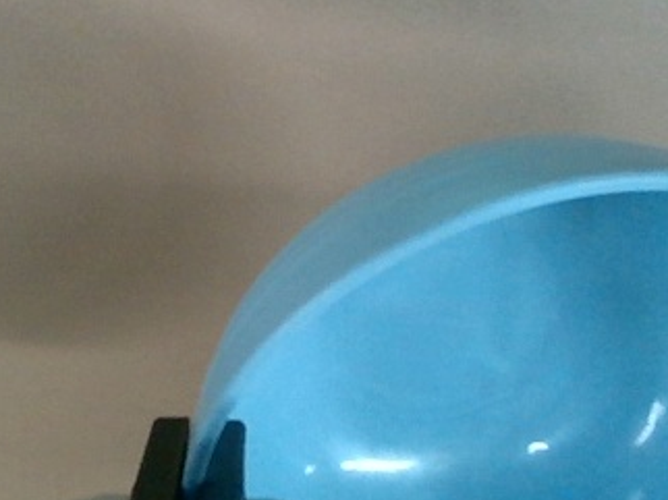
The actual distance between the spot at column 449, row 374 and the blue bowl seen at column 575, row 393 is close to 3 cm.
The actual distance between the spot at column 208, row 229 and the spot at column 164, row 384 is close to 7 cm.
The actual distance between the spot at column 465, row 471 and the spot at column 110, row 389 is close to 17 cm.
The actual distance between the spot at column 388, row 476 and the spot at column 563, row 301 is close to 6 cm.
